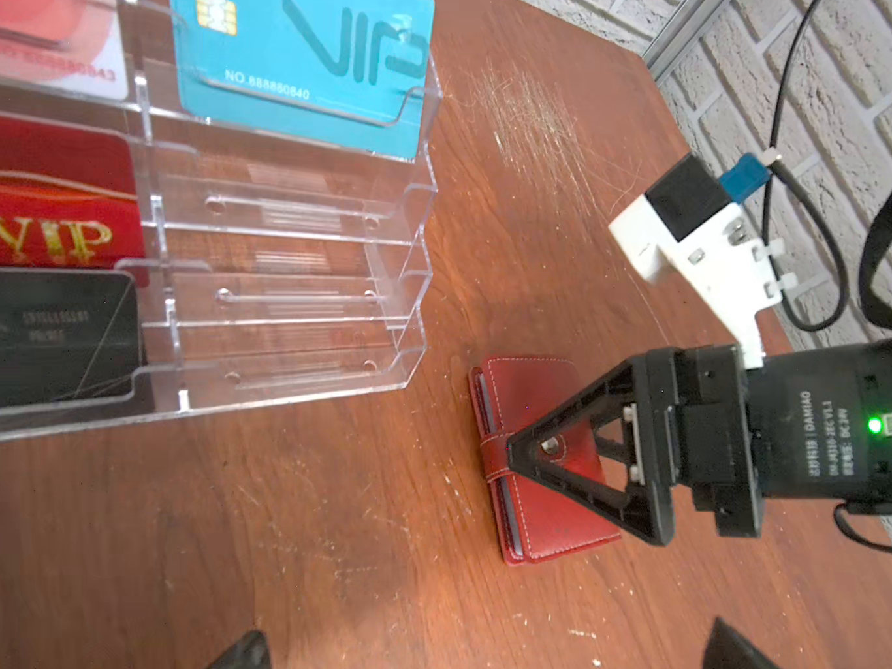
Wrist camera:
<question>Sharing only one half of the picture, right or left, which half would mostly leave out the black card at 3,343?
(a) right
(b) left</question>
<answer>a</answer>
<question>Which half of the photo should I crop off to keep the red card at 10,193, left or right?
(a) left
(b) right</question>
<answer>b</answer>
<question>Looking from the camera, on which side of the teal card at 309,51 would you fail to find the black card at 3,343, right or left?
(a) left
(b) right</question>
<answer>b</answer>
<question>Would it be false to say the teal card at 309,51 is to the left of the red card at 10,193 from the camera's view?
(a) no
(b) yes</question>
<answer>b</answer>
